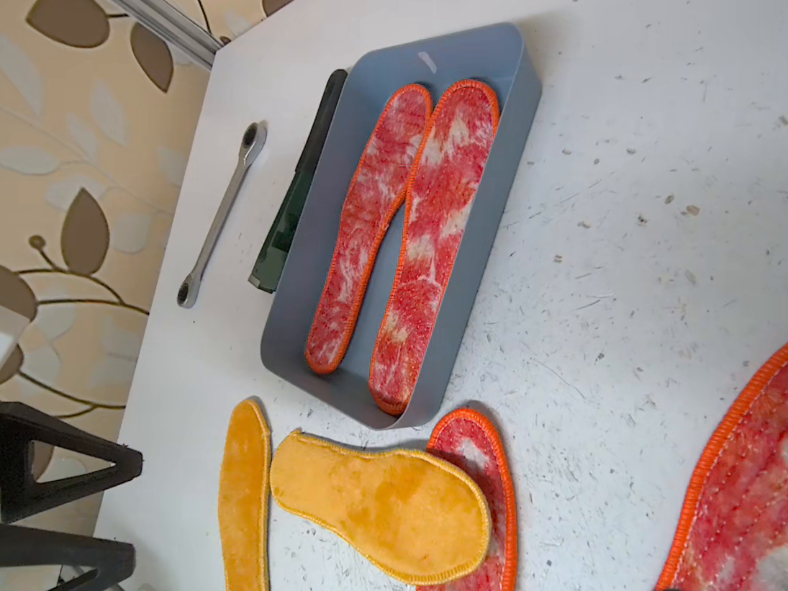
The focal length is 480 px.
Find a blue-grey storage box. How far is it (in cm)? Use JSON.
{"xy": [484, 52], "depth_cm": 35.1}
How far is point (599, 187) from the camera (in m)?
0.296
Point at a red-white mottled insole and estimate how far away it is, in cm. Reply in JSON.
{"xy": [450, 163], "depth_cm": 36.1}
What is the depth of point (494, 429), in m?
0.303
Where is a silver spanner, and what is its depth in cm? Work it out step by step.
Position in the image: (254, 136)
Endpoints: (183, 307), (260, 123)
Apparent size = √((260 - 183)² + (307 - 123)²) = 199 px
True size ≈ 22.7 cm
Distance from the camera = focal length × true size / apparent size = 480 × 22.7 / 199 = 54.8 cm
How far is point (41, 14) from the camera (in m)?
0.622
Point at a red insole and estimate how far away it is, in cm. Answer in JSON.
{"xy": [374, 199], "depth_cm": 41.1}
